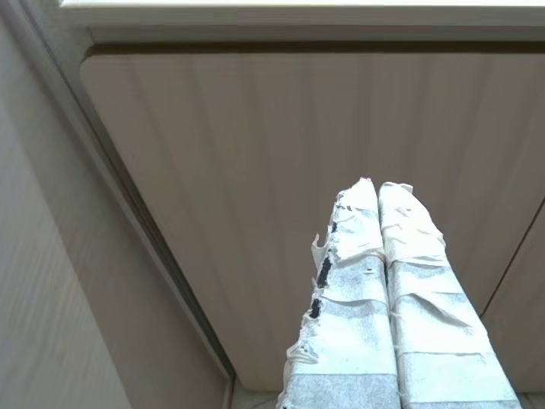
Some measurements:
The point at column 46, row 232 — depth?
455 mm.

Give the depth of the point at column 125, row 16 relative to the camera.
That's 370 mm.

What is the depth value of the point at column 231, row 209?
Around 542 mm.

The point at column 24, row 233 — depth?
I'd estimate 427 mm.

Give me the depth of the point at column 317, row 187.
I'd say 499 mm.

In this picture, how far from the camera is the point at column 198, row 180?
About 506 mm.

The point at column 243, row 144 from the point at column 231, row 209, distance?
Around 103 mm, point to point.

